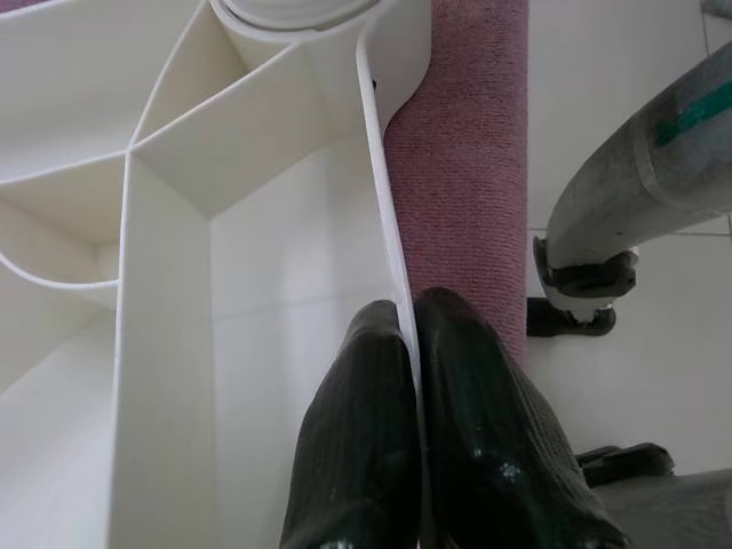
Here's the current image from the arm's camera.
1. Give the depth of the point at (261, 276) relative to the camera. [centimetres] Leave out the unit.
14.8
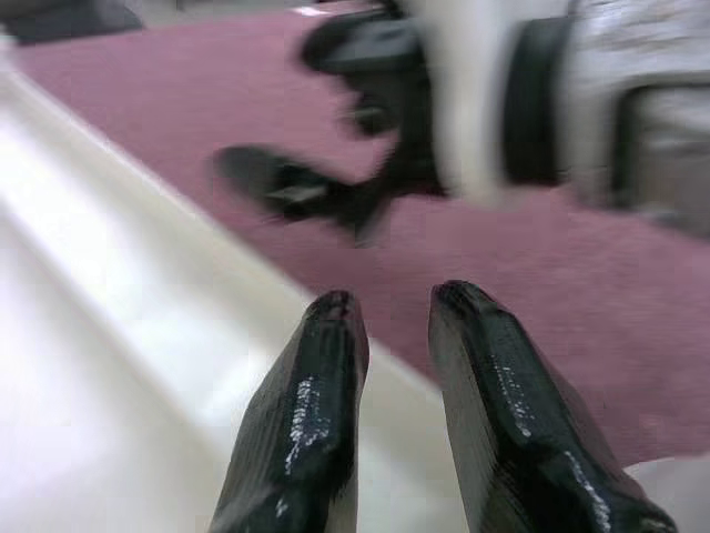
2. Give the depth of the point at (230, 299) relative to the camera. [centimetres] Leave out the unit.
21.1
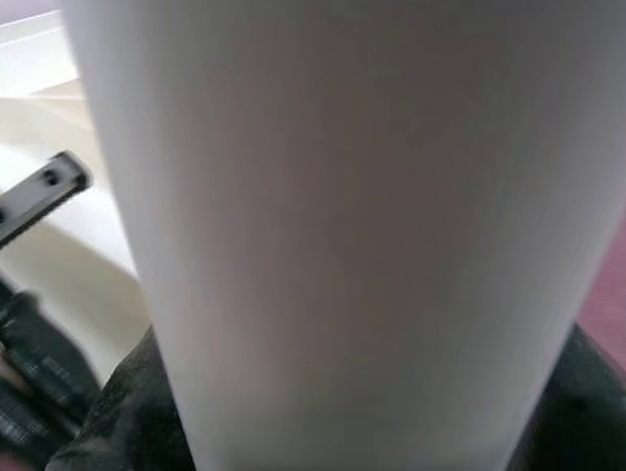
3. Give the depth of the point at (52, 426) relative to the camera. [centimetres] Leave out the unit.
13.9
